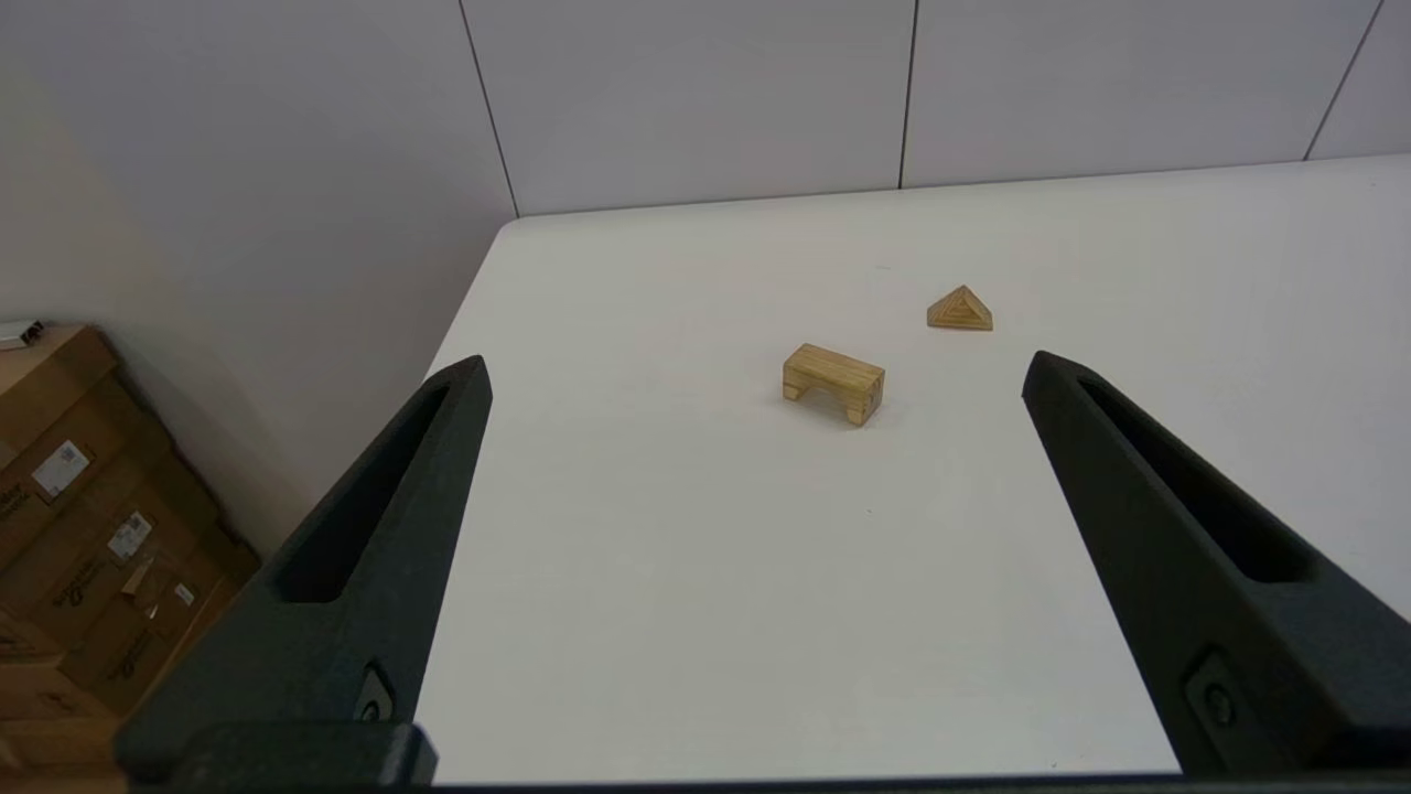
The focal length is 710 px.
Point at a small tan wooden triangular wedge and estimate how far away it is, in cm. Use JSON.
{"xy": [957, 312], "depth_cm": 53.4}
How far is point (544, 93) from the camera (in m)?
0.653
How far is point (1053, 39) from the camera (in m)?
0.623
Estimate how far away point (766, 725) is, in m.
0.323
